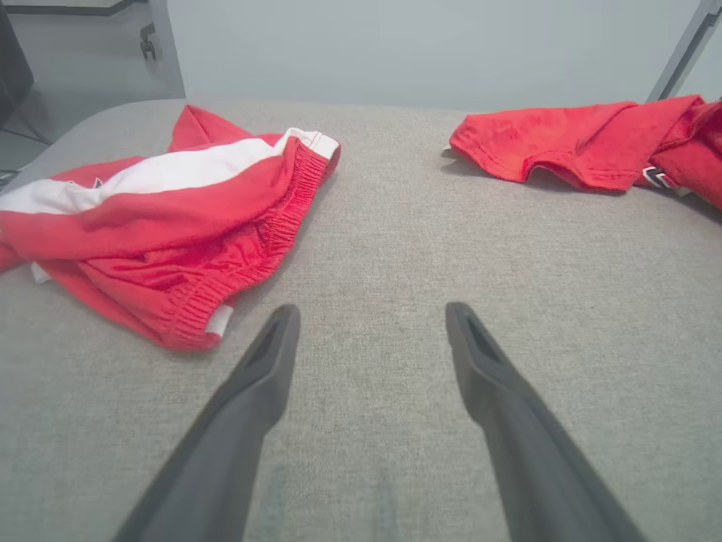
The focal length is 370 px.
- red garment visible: Yes.
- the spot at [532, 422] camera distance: 0.065 m.
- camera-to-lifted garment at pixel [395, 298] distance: Not found.
